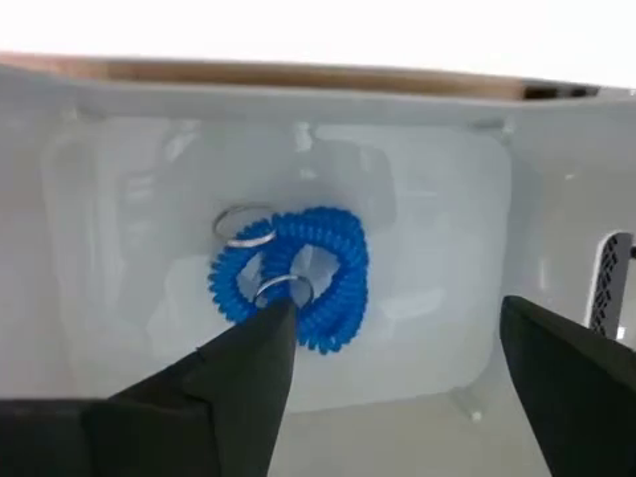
> How far away does the blue spring keychain at (293, 277) sit from the point where this was shot?
0.165 m
> Let me know the depth of the surface at (562, 456).
0.076 m
> Estimate depth: the surface at (526, 263).
0.168 m
> In this picture, how far from the camera is the surface at (293, 411)?
0.182 m
> Camera distance of the surface at (363, 243)?
0.166 m
> Camera distance of the surface at (184, 310)?
0.166 m
